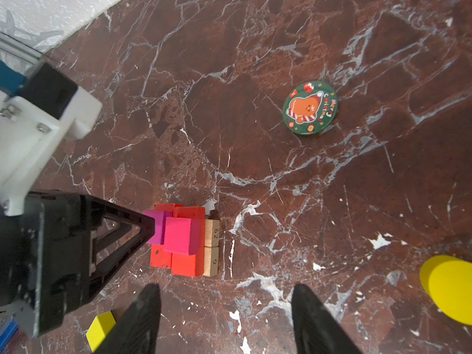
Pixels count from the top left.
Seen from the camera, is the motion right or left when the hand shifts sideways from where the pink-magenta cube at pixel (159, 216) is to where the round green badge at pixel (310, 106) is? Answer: Right
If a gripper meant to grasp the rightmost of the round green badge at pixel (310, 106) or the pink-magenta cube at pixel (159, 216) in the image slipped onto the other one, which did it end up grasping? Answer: The pink-magenta cube
